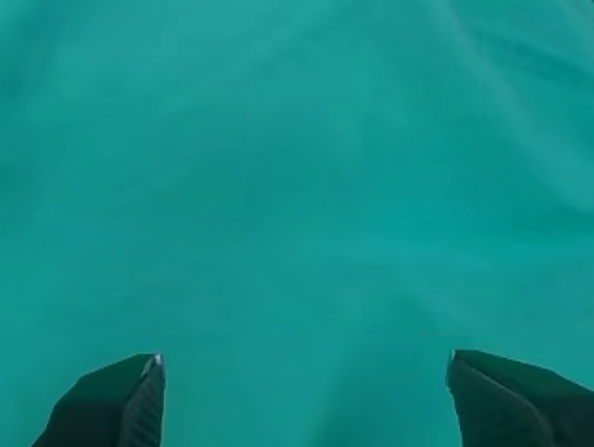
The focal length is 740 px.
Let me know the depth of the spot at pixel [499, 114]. Roughly 186mm.
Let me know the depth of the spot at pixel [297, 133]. Roughly 169mm.
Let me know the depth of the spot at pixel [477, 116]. Roughly 184mm.
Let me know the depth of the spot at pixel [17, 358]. Roughly 124mm.
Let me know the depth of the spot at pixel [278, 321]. Roughly 143mm.
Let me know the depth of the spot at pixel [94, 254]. Roughly 140mm.
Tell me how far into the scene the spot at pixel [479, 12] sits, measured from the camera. 203mm or so.
